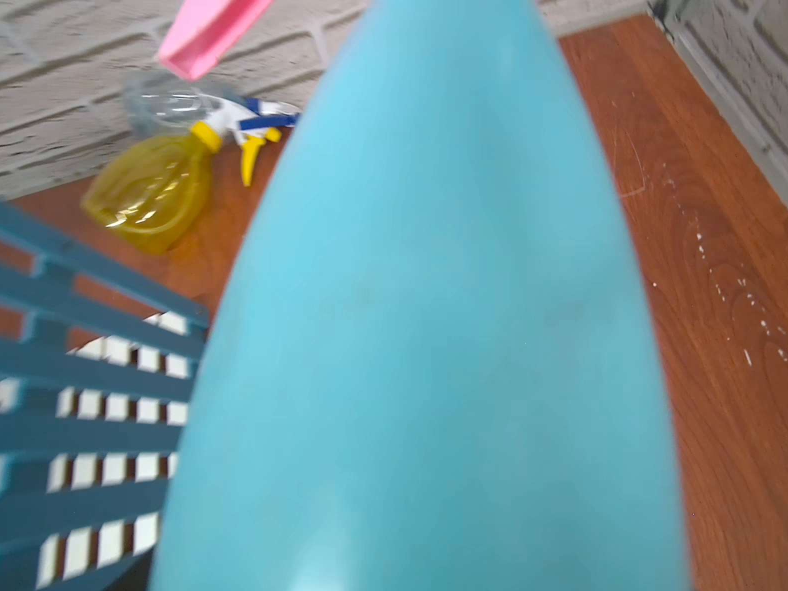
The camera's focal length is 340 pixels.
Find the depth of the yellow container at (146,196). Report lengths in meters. 0.355
